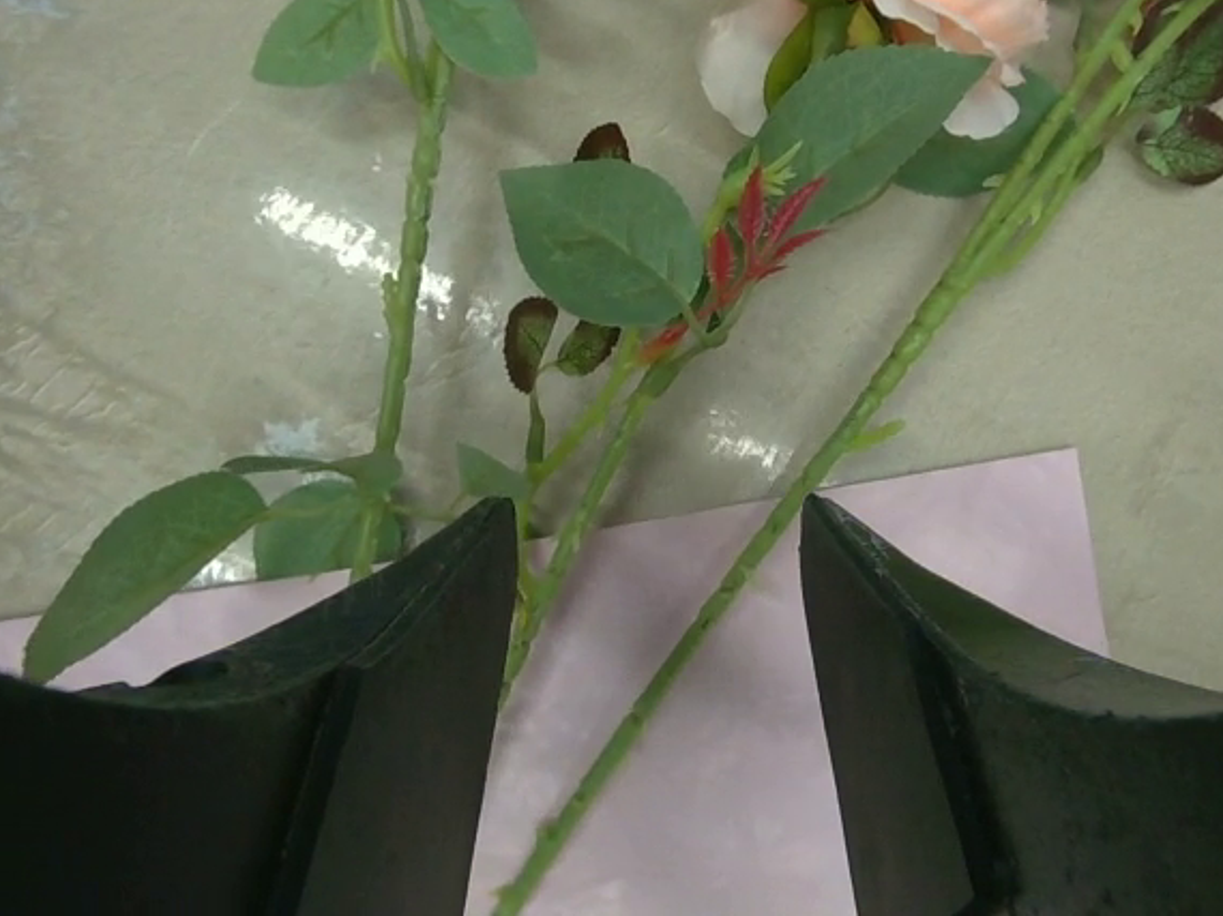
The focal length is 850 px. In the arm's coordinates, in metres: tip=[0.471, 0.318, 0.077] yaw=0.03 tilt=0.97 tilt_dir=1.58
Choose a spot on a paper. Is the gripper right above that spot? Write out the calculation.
Paper: at (717, 824)
Spot straight below the gripper: (655, 510)
Gap right in the picture ≈ 0.015 m
Gap up in the picture ≈ -0.076 m
Picture right, in the arm's axes = (cos(yaw), sin(yaw)) = (cos(0.03), sin(0.03)) = (1.000, 0.030)
Picture up, in the arm's axes = (-sin(yaw), cos(yaw)) = (-0.030, 1.000)
Move = gap right * picture right + gap up * picture up = 0.015 * (1.000, 0.030) + (-0.076) * (-0.030, 1.000) = (0.017, -0.076) m
Goal = tip + move = (0.471, 0.318) + (0.017, -0.076) = (0.488, 0.242) m
Length of the move = sqrt(0.017^2 + (-0.076)^2) = 0.078 m
Lined up (within 0.02 m)? 0.078 >= 0.02, so no
